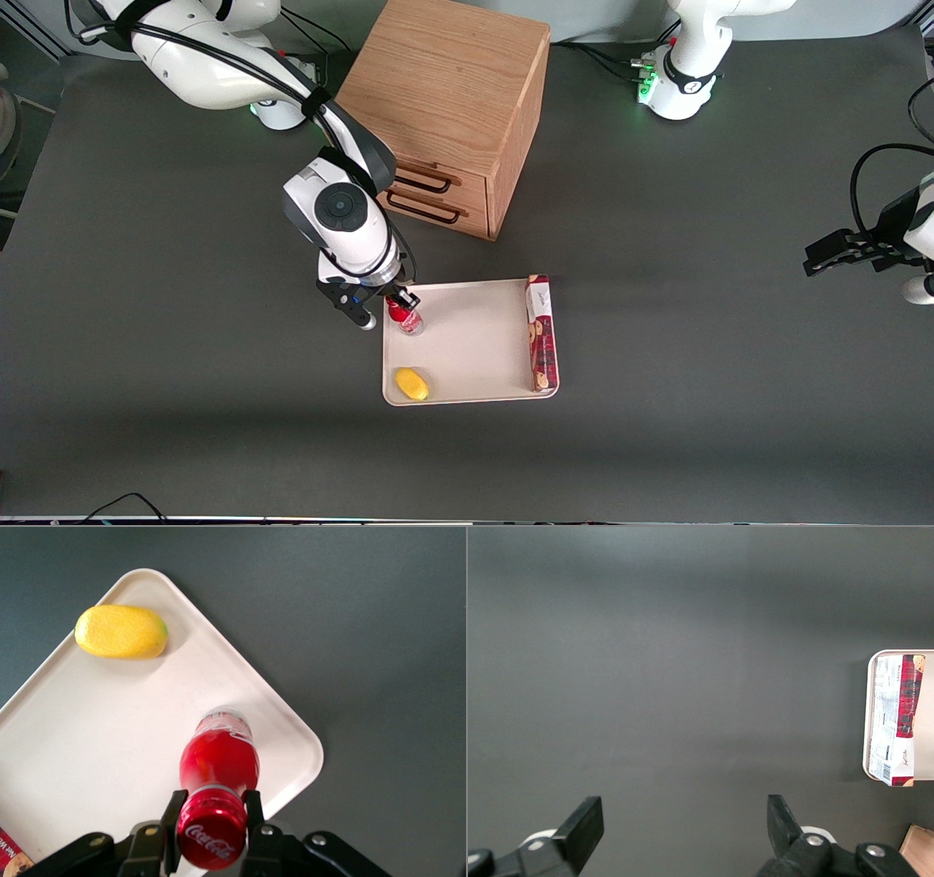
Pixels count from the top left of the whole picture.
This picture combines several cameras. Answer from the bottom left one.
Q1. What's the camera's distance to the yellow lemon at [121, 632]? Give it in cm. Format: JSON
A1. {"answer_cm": 25.2}

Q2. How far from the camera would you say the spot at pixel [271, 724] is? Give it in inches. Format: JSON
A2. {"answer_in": 11.6}

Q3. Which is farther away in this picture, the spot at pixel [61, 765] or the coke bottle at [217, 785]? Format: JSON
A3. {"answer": "spot at pixel [61, 765]"}

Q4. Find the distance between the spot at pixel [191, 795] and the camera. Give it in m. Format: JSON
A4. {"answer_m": 0.123}

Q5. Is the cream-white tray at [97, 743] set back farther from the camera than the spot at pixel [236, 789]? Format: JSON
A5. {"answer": true}

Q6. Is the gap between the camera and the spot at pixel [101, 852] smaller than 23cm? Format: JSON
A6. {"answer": true}

